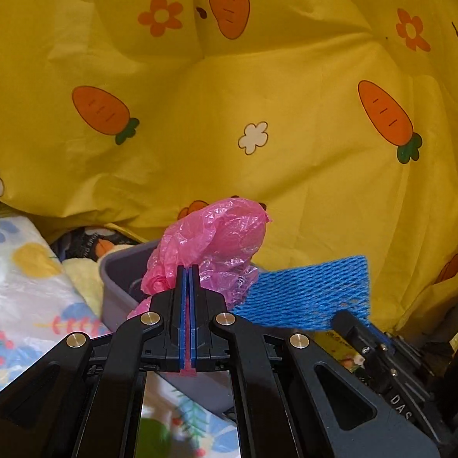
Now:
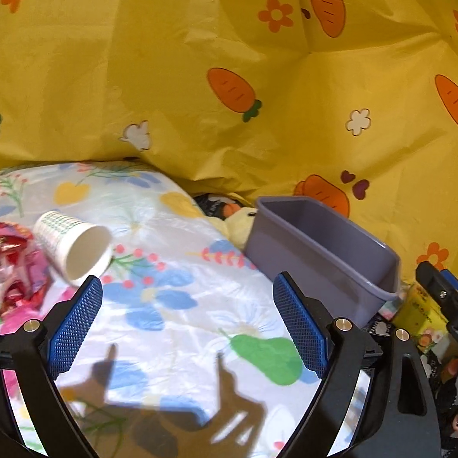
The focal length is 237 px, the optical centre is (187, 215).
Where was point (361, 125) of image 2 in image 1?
[256, 141]
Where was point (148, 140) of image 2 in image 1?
[1, 185]
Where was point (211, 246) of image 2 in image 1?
[63, 313]
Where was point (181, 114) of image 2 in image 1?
[41, 146]
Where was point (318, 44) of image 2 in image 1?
[212, 48]
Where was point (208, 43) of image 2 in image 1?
[74, 57]
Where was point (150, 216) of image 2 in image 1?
[1, 281]
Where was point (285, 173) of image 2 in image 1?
[168, 198]
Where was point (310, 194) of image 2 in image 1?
hidden
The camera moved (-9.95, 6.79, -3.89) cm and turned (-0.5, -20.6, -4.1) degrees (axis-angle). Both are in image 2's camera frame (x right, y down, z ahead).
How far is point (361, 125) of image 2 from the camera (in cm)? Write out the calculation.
Same point in image 1: (256, 141)
Lens distortion: too large to triangulate
Depth by eye ≈ 38.3 cm
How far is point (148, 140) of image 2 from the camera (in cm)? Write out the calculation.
Same point in image 1: (1, 185)
Lens distortion: too large to triangulate
Depth by eye ≈ 40.4 cm
